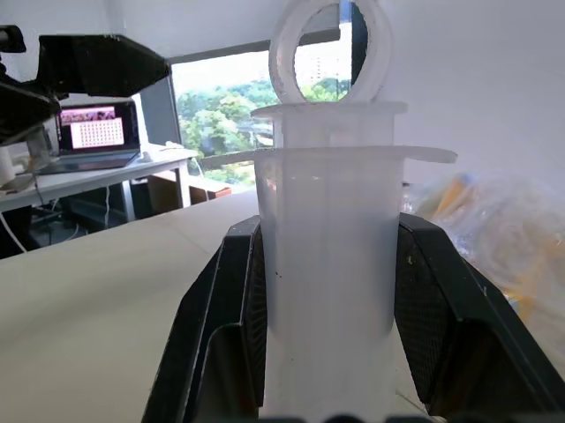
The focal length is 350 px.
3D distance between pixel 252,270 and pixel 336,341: 0.030 m
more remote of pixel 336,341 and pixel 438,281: pixel 336,341
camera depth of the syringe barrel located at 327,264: 0.080 m
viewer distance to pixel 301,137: 0.078 m
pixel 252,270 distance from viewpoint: 0.073 m
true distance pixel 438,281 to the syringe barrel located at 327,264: 0.024 m
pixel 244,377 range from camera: 0.064 m
